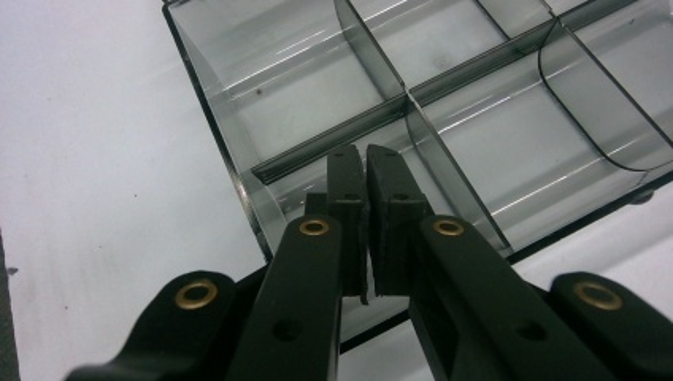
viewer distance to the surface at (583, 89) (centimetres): 12.2
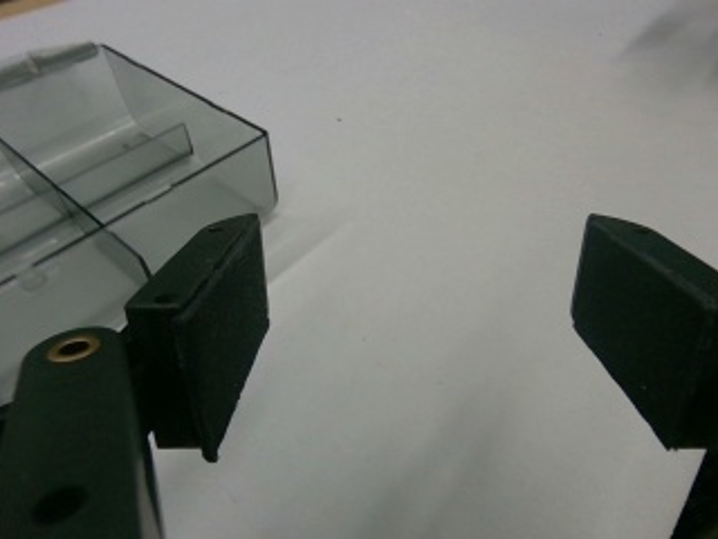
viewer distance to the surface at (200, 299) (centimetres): 7.7
